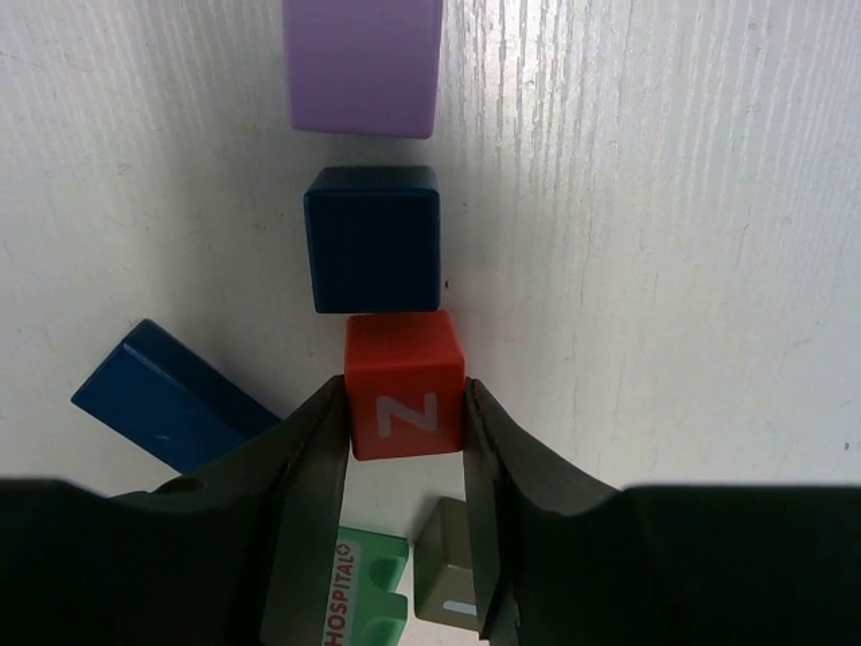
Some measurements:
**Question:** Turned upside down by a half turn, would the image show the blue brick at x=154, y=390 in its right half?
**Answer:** yes

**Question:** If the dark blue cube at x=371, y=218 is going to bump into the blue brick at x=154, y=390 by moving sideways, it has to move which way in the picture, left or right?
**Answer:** left

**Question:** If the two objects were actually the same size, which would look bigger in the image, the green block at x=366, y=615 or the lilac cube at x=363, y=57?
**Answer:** the lilac cube

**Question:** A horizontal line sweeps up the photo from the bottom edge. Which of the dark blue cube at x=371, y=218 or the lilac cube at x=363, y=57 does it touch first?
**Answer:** the dark blue cube

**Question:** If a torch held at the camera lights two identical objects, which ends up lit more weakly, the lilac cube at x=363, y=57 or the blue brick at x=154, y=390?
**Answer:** the blue brick

